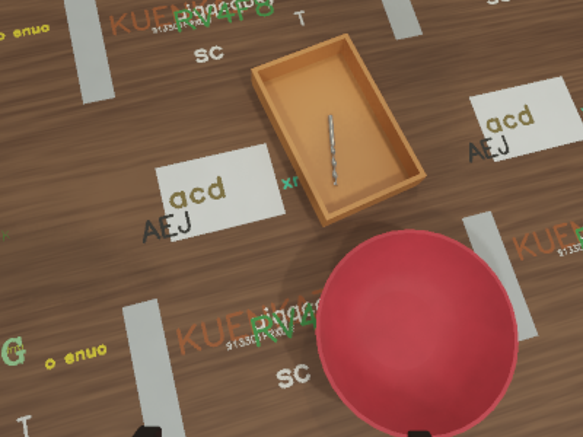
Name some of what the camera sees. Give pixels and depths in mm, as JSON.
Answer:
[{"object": "tray", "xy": [356, 128], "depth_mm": 414}, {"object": "bowl", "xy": [417, 334], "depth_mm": 364}]

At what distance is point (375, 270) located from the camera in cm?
36.5

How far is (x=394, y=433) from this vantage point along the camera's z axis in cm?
30.0

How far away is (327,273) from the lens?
37.8 cm

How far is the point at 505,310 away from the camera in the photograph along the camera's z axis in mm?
333

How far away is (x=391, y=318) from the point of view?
366 mm

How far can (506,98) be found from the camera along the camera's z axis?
1.431ft

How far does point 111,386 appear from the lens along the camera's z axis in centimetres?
34.2

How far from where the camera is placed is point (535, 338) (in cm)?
37.2
